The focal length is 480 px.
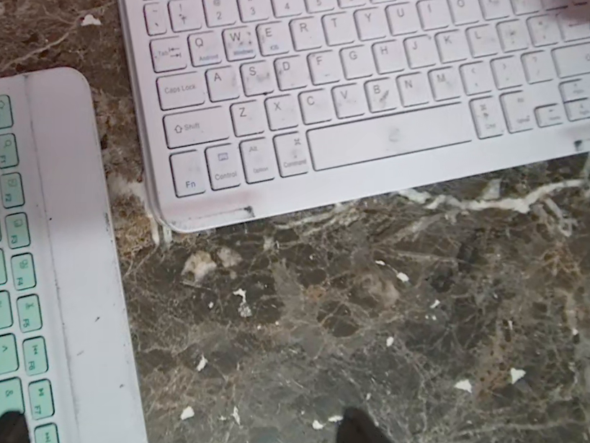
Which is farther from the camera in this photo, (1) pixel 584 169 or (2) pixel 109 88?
(1) pixel 584 169

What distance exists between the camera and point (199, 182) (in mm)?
221

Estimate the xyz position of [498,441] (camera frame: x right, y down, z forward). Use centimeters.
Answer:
(8.9, 9.4, 27.0)

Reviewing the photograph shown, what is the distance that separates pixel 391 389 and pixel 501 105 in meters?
0.14

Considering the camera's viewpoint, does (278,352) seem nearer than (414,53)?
Yes

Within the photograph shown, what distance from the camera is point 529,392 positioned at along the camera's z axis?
10.94 inches

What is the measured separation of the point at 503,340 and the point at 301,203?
11.7cm

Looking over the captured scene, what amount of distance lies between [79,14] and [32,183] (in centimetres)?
8.0

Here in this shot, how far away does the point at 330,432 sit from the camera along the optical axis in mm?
242

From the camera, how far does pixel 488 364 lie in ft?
0.89

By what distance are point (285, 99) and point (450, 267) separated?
0.11 m

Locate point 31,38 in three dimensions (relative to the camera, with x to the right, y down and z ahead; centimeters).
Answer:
(-12.3, -8.0, 20.0)

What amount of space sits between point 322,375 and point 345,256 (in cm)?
5.2

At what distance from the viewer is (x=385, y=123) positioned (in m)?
0.25

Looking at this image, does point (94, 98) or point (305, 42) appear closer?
point (94, 98)

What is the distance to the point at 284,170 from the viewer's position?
0.23 metres

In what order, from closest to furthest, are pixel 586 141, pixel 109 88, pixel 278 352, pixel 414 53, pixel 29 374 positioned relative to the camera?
pixel 29 374
pixel 109 88
pixel 278 352
pixel 414 53
pixel 586 141

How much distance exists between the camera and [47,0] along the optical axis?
0.668 feet

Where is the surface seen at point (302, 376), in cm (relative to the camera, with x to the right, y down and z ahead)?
(0.0, 6.5, 23.9)

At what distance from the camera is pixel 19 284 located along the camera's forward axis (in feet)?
0.62

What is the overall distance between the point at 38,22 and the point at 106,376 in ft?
0.51

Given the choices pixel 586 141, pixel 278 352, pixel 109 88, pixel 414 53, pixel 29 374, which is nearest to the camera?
pixel 29 374

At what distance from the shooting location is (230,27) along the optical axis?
228mm
